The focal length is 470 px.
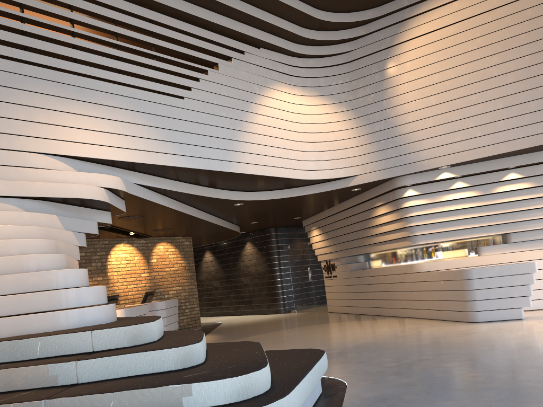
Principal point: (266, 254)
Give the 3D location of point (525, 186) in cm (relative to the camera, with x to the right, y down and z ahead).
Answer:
(449, -116, 808)

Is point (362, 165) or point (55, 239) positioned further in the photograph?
point (362, 165)

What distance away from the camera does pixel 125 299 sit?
11.3 m

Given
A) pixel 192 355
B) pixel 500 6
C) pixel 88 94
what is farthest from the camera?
pixel 500 6

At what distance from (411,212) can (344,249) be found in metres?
2.97

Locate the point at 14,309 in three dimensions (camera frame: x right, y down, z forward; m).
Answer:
(-2.14, 0.47, 3.96)

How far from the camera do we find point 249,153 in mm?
7753

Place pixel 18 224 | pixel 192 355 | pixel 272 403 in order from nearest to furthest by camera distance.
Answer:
pixel 272 403, pixel 192 355, pixel 18 224

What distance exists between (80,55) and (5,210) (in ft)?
7.39

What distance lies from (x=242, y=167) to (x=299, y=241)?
6.79 meters

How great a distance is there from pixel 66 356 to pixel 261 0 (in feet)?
21.2

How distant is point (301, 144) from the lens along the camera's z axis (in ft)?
28.6

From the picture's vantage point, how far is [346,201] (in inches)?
425

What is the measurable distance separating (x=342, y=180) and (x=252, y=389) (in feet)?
21.6

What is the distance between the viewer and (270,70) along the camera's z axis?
839cm

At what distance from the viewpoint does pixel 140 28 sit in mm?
6625

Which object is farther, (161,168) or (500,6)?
(500,6)

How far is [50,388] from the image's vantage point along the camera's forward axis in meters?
3.27

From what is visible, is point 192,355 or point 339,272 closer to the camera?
point 192,355

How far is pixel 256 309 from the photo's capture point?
595 inches

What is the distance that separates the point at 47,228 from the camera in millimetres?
5113

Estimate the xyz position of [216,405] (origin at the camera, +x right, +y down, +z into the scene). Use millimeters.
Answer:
(-314, 948, 2933)

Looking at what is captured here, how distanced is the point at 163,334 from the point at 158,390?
146 cm
